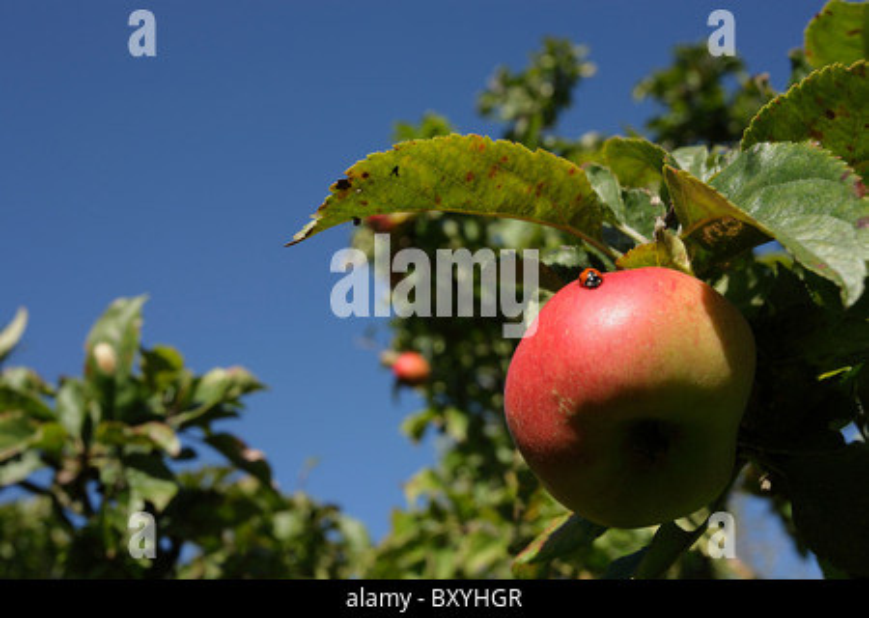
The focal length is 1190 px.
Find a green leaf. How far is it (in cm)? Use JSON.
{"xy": [466, 186], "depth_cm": 33.6}
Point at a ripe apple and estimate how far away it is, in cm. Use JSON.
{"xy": [632, 394], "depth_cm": 30.5}
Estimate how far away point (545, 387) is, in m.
0.315
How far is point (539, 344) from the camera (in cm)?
32.1
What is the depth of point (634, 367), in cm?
30.4
